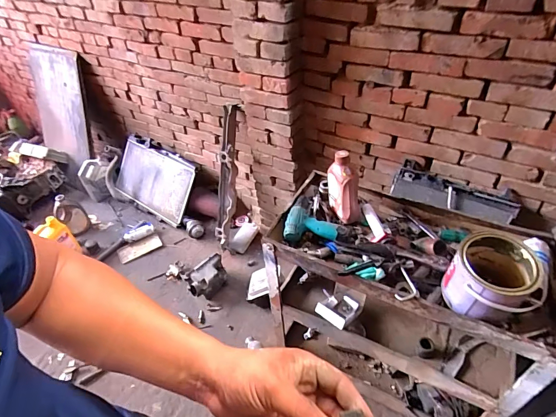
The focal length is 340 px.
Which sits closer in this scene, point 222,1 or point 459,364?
point 459,364

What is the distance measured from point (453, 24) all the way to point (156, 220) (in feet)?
6.251

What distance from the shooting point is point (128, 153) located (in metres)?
2.375

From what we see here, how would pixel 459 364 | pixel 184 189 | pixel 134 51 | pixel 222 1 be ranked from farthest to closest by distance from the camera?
1. pixel 184 189
2. pixel 134 51
3. pixel 222 1
4. pixel 459 364

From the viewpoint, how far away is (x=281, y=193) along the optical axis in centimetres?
175.8

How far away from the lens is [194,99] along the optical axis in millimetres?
1837

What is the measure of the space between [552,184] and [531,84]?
361 mm

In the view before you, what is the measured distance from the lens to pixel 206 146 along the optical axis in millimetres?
2029

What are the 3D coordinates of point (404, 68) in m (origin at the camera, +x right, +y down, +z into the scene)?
(0.435, -0.481, 1.170)

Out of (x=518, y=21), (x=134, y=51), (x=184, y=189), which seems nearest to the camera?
(x=518, y=21)

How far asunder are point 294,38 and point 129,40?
1044mm

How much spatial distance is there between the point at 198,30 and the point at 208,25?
8.4 cm

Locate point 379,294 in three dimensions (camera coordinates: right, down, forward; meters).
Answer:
(0.257, 0.219, 0.865)

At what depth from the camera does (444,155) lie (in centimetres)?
127.9

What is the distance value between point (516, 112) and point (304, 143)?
82.0 cm

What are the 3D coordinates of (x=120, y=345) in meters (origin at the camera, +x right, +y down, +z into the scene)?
(-0.168, 0.145, 0.363)

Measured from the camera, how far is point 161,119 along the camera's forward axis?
6.857ft

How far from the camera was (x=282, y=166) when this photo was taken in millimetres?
1629

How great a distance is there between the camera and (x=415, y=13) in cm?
105.9

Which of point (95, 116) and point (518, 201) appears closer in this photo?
point (518, 201)

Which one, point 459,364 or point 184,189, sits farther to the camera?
point 184,189

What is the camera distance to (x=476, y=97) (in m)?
1.102

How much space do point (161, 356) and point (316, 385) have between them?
0.537ft
